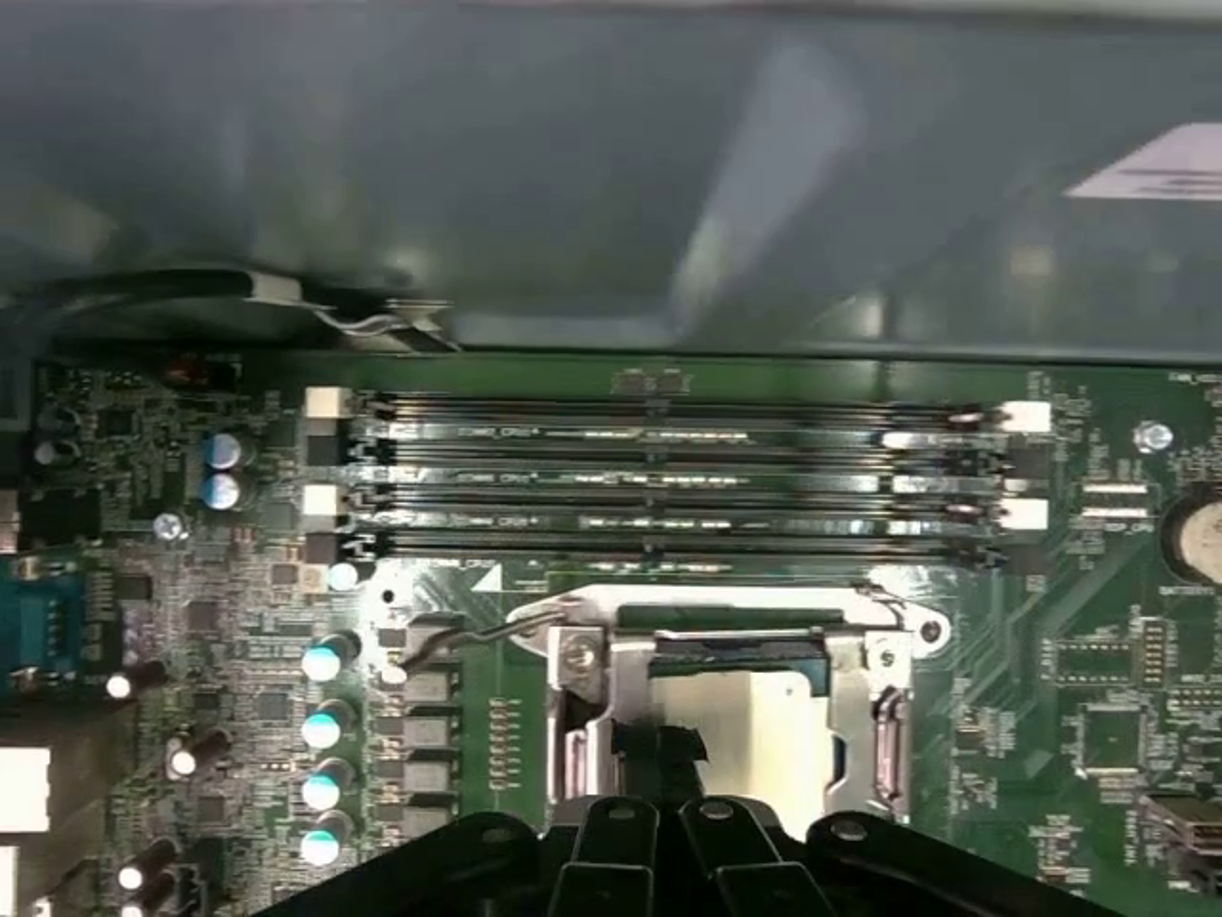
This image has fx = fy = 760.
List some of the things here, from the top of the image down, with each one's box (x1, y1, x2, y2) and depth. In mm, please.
1. green motherboard: [11, 352, 1222, 917], 175 mm
2. black RAM slot: [367, 394, 991, 432], 173 mm
3. cylindrical capacitor: [36, 405, 80, 436], 172 mm
4. silver screw: [1132, 420, 1174, 455], 178 mm
5. cylindrical capacitor: [202, 432, 256, 470], 166 mm
6. cylindrical capacitor: [32, 439, 80, 468], 170 mm
7. cylindrical capacitor: [200, 472, 254, 512], 166 mm
8. silver screw: [153, 512, 187, 543], 173 mm
9. cylindrical capacitor: [327, 562, 376, 592], 167 mm
10. metal CPU socket bracket: [508, 585, 951, 829], 171 mm
11. cylindrical capacitor: [302, 632, 361, 682], 167 mm
12. silver screw: [561, 638, 598, 674], 172 mm
13. cylindrical capacitor: [105, 661, 168, 701], 162 mm
14. cylindrical capacitor: [302, 699, 357, 751], 167 mm
15. cylindrical capacitor: [168, 730, 231, 778], 167 mm
16. cylindrical capacitor: [302, 757, 355, 812], 167 mm
17. cylindrical capacitor: [300, 810, 353, 867], 168 mm
18. silver screw: [831, 818, 867, 842], 108 mm
19. cylindrical capacitor: [116, 837, 178, 892], 170 mm

